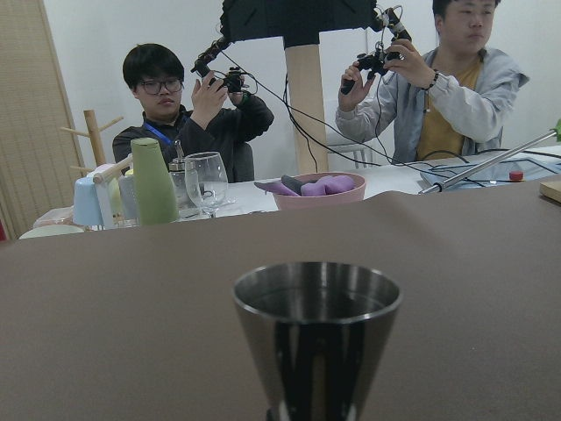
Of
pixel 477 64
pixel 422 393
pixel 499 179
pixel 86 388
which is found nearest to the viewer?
pixel 422 393

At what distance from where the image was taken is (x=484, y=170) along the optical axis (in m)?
1.007

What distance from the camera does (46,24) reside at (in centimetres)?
179.2

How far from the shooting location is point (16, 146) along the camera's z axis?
1.733 m

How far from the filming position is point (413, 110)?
1447 mm

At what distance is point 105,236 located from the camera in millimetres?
641

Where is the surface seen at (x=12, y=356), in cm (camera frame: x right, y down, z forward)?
(-23.6, 12.7, 35.7)

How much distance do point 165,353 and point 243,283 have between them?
0.582 feet

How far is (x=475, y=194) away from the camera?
2.133 ft

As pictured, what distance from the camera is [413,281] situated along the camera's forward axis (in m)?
0.410

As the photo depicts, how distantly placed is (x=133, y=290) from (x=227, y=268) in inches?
4.20

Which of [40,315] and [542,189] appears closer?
[40,315]

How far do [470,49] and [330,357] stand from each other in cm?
144.6

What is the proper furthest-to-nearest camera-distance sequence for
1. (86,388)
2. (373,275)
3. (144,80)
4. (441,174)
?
1. (144,80)
2. (441,174)
3. (86,388)
4. (373,275)

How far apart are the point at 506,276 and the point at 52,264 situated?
0.553 meters

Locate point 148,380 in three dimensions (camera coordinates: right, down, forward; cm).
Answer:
(-10.1, 12.7, 31.0)

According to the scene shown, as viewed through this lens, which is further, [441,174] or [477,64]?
[477,64]

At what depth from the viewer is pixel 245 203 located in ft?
3.537

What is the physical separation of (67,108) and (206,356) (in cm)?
193.1

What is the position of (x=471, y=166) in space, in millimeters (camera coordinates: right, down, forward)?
(517, -127, 1107)

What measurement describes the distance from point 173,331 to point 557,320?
325 millimetres

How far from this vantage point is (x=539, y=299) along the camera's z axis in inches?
14.06

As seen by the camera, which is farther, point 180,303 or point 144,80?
point 144,80
